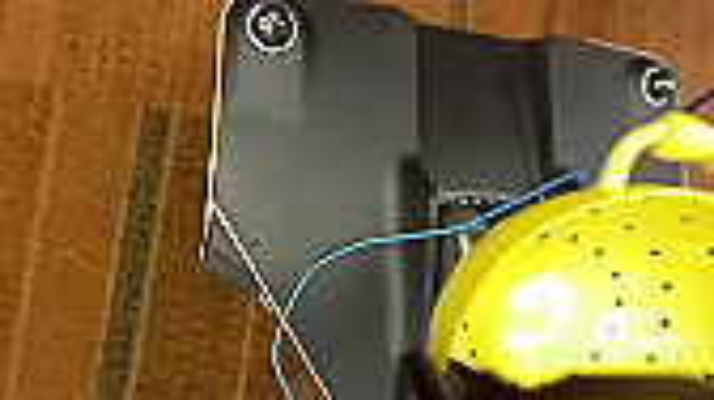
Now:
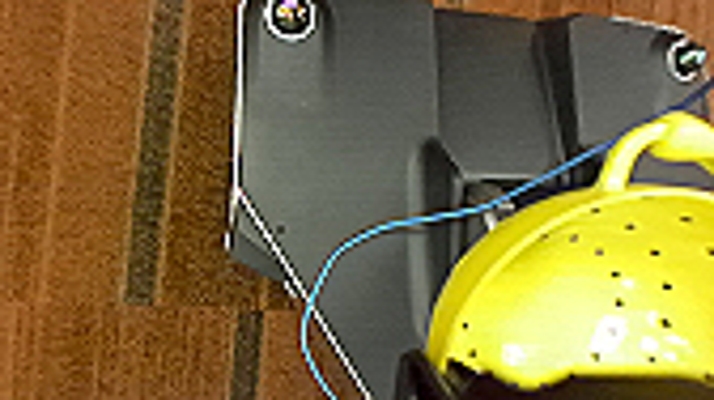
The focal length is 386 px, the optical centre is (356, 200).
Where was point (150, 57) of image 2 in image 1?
[126, 225]
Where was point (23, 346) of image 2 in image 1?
out of view
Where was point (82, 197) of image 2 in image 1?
[44, 370]
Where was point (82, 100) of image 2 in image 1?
[51, 269]
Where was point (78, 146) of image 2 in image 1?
[43, 318]
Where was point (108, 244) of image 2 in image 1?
out of view
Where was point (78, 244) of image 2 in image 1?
out of view
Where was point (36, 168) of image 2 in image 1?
out of view
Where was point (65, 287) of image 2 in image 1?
out of view
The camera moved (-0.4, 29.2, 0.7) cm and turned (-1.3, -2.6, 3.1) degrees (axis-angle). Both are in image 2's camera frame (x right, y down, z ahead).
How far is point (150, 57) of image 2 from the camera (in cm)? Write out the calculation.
In image 1: (126, 225)
Lens distortion: small
With the camera's turn undone = (126, 225) rotated by (1.3, 2.6, -3.1) degrees = (151, 227)
Shift in y = 227 − 57 = 170 px
Pixels from centre = 227 − 200 = 27 px
Depth = (focal length × move down − pixels from centre × move ahead) / shift = (386 × 29.2 − 27 × 0.7) / 170 = (11271.2 − 18.9) / 170 = 11252.3 / 170 = 66.2 cm
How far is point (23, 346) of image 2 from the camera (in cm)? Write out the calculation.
In image 1: out of view, so can't triangulate
Estimated depth ≈ 62.9 cm
